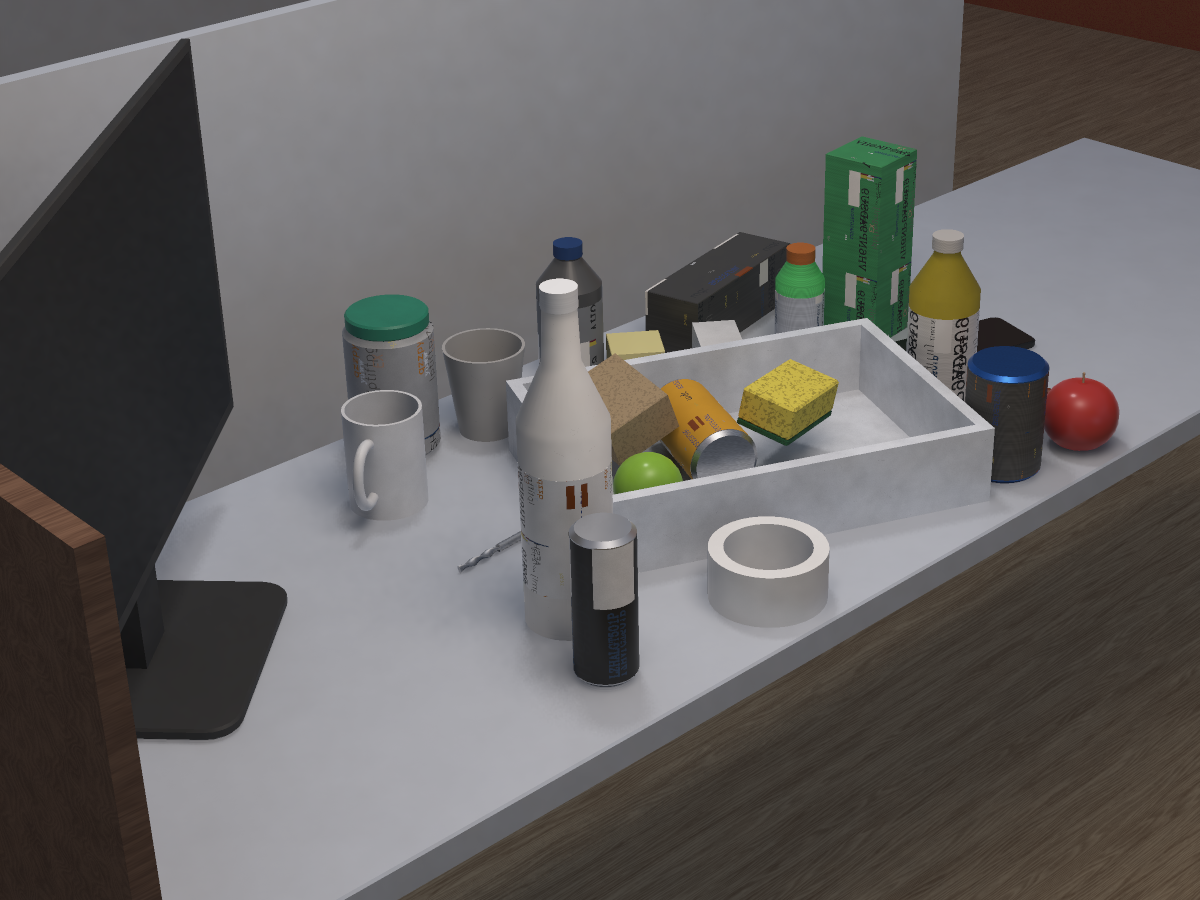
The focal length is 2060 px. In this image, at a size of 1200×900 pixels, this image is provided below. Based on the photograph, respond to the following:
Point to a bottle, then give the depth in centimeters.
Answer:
(944, 312), 197.4 centimeters

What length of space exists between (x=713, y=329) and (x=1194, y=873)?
2.877 ft

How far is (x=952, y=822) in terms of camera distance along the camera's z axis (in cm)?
245.7

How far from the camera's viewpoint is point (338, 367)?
2.284m

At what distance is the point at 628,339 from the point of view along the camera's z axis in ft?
6.976

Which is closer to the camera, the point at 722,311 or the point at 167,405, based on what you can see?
the point at 167,405

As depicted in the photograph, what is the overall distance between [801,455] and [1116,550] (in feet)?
3.896

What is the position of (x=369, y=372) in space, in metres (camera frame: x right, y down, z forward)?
(-0.216, -0.073, 1.928)

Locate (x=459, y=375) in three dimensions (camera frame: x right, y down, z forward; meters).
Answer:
(-0.135, -0.072, 1.975)

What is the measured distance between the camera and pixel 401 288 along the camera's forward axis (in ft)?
7.573

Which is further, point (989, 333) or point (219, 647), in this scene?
point (989, 333)

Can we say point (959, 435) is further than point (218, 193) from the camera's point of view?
No

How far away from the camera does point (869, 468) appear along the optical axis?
5.979ft

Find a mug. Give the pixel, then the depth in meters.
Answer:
(385, 454), 1.847 meters

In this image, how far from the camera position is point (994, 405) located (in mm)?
1875

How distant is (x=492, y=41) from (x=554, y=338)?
30.76 inches

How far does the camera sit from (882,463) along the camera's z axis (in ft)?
5.987

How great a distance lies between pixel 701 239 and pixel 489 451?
727mm

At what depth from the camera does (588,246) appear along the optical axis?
8.169ft
